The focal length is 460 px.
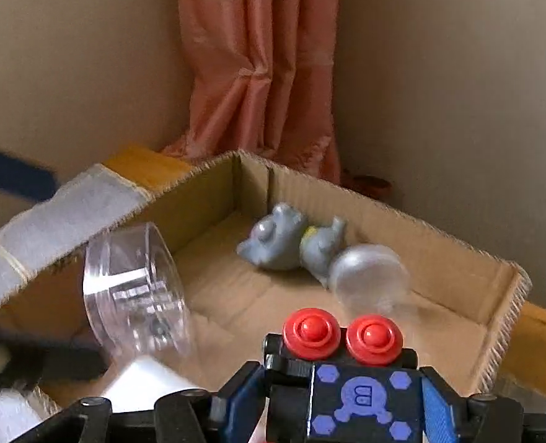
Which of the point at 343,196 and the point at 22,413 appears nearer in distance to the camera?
the point at 22,413

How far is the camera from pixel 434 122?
2.769 feet

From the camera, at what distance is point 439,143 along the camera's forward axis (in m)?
0.857

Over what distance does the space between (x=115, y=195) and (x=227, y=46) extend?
0.324 metres

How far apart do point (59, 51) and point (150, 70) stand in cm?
17.6

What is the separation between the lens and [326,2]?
25.89 inches

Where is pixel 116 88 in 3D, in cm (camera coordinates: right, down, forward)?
(-25.4, -21.4, 69.1)

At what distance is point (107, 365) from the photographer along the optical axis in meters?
0.147

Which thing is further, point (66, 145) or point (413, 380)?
point (66, 145)

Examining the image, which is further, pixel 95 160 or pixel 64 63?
pixel 95 160

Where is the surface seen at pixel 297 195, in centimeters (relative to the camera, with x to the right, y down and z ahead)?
(1.9, -2.1, 36.8)

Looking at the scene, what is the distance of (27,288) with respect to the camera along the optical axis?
0.254 metres

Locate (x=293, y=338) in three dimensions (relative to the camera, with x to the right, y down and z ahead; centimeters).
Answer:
(0.6, 3.5, 13.7)

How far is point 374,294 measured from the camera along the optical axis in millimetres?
301

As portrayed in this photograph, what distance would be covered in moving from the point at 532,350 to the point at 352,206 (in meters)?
0.183

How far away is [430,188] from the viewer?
920mm

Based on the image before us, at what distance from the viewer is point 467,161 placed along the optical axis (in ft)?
2.744

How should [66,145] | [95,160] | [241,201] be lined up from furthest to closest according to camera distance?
1. [95,160]
2. [66,145]
3. [241,201]

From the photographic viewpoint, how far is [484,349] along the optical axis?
11.47 inches

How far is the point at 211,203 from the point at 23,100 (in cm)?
39.7

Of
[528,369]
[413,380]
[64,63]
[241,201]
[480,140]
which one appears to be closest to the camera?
[413,380]

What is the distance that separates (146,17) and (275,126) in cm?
27.9

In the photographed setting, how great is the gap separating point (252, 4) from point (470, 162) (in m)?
0.511
